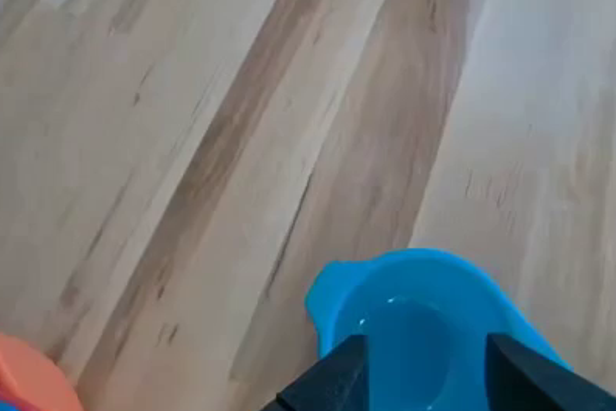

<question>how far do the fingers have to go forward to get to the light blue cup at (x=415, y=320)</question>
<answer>Around 5.8 cm to go.</answer>
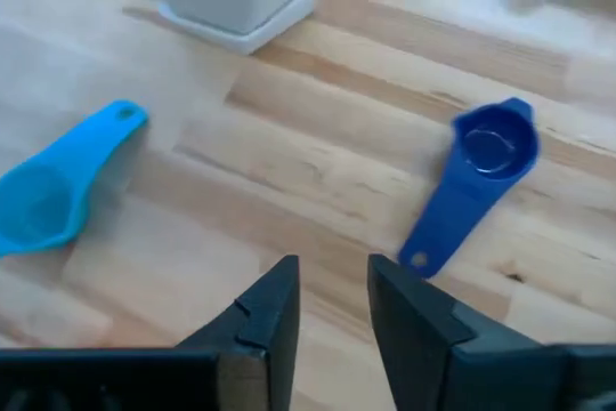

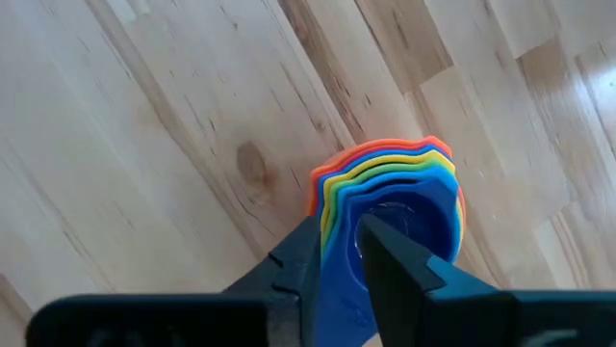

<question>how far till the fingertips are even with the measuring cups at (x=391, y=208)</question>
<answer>That'd be 3.6 cm.</answer>
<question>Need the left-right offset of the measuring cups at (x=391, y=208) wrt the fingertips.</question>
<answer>Around 2.6 cm to the right.</answer>
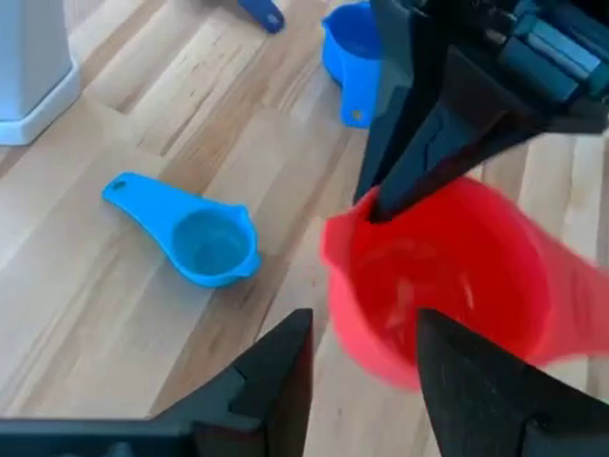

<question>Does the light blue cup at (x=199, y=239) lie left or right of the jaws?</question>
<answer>Going by the photo, left.</answer>
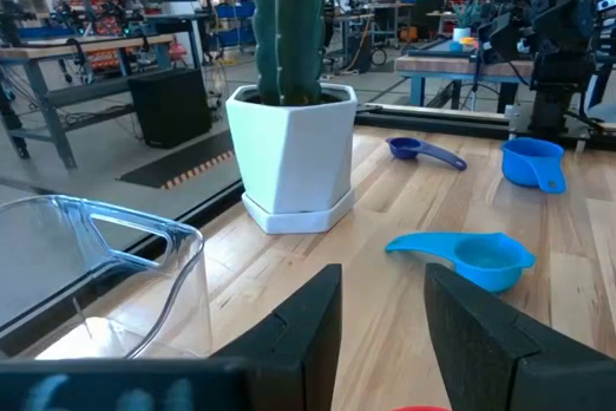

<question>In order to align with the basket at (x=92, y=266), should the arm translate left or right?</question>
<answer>Going by the photo, left.</answer>
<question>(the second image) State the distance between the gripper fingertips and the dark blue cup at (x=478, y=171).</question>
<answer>The fingertips are 17.8 cm from the dark blue cup at (x=478, y=171).</answer>
